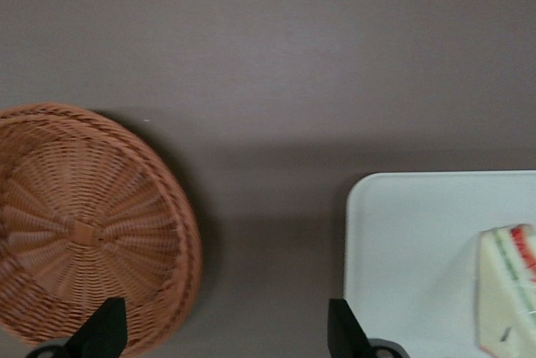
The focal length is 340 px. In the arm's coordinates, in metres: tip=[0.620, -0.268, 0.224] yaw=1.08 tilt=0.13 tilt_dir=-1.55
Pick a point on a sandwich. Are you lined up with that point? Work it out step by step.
Sandwich: at (509, 295)
Going straight down, the gripper lands at: (266, 194)
Offset right in the image ≈ 0.257 m
Offset up in the image ≈ -0.099 m
Image right, in the arm's axes = (cos(yaw), sin(yaw)) = (cos(1.08), sin(1.08)) = (0.471, 0.882)
Image up, in the arm's axes = (-sin(yaw), cos(yaw)) = (-0.882, 0.471)
Move = offset right * image right + offset up * image up = 0.257 * (0.471, 0.882) + (-0.099) * (-0.882, 0.471) = (0.208, 0.180) m
New position = tip + move = (0.620, -0.268) + (0.208, 0.180) = (0.828, -0.088) m
Length of the move = sqrt(0.208^2 + 0.180^2) = 0.275 m
Lined up (within 0.02 m)? 0.275 >= 0.02, so no
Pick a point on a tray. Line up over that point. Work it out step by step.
Tray: at (394, 242)
Going straight down, the gripper lands at: (266, 194)
Offset right in the image ≈ 0.141 m
Offset up in the image ≈ -0.051 m
Image right, in the arm's axes = (cos(yaw), sin(yaw)) = (cos(1.08), sin(1.08)) = (0.471, 0.882)
Image up, in the arm's axes = (-sin(yaw), cos(yaw)) = (-0.882, 0.471)
Move = offset right * image right + offset up * image up = 0.141 * (0.471, 0.882) + (-0.051) * (-0.882, 0.471) = (0.111, 0.100) m
New position = tip + move = (0.620, -0.268) + (0.111, 0.100) = (0.731, -0.168) m
Length of the move = sqrt(0.111^2 + 0.100^2) = 0.149 m
Lined up already (within 0.02 m)? 0.149 >= 0.02, so no
